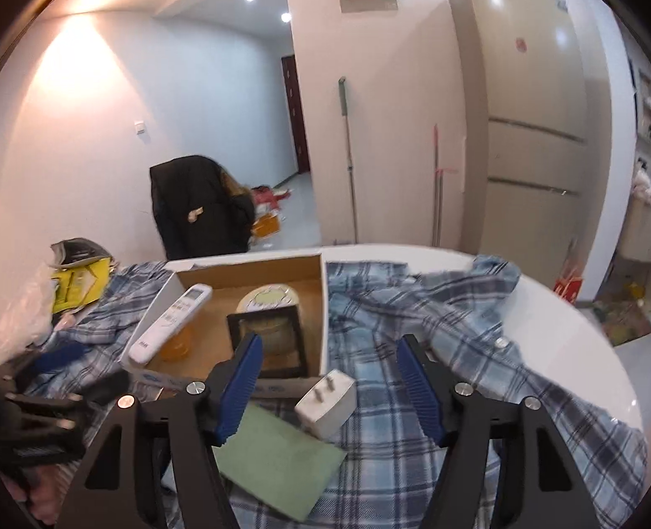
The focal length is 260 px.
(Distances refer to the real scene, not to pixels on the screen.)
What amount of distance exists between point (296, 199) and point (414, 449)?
3.13 meters

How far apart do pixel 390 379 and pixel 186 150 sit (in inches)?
96.73

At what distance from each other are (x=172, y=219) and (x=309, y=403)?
59.13 inches

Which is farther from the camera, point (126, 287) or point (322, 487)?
point (126, 287)

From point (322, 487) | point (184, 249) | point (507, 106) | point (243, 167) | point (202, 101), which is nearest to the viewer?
point (322, 487)

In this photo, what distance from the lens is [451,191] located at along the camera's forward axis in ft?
4.41

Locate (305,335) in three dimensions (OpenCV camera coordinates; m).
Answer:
(-0.022, 0.079, 0.277)

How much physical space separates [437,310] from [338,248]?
231mm

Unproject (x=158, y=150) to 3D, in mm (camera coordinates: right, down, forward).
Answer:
(-1368, -946, 1628)

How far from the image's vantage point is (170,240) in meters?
1.36

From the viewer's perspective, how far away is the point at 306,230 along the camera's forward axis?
2305mm

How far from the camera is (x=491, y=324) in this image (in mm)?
232

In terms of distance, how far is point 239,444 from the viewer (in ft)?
0.52

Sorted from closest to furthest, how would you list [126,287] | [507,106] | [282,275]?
[282,275] < [126,287] < [507,106]

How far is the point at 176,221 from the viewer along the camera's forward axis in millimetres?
1325

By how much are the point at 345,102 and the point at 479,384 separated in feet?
4.87

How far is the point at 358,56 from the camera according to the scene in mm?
1076

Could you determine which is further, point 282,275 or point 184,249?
point 184,249

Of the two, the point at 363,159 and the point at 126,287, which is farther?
the point at 363,159

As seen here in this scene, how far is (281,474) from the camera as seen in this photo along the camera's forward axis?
140 mm

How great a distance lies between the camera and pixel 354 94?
1213 millimetres

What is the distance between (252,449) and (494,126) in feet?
3.70

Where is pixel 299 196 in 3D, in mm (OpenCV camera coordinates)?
(-337, -869, 3205)
